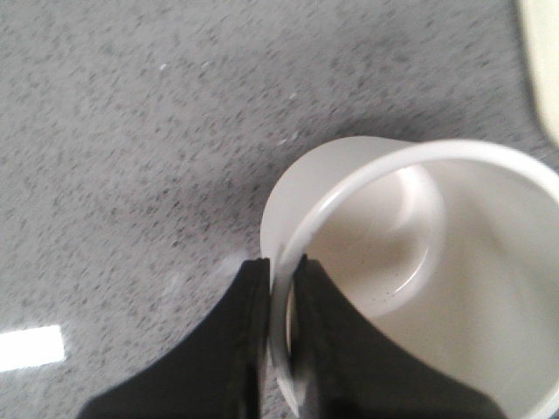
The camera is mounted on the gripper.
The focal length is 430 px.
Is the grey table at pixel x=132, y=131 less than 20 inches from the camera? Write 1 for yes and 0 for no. 1
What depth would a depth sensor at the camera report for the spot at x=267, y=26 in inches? Approx. 9.3 inches
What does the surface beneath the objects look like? A dark grey, speckled surface
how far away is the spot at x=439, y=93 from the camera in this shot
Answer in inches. Approx. 8.9 inches
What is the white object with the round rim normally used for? It is normally used for holding drinks or other contents.
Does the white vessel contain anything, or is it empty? The visible interior of the white vessel appears to be empty.
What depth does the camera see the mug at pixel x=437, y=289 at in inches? Approx. 7.2 inches
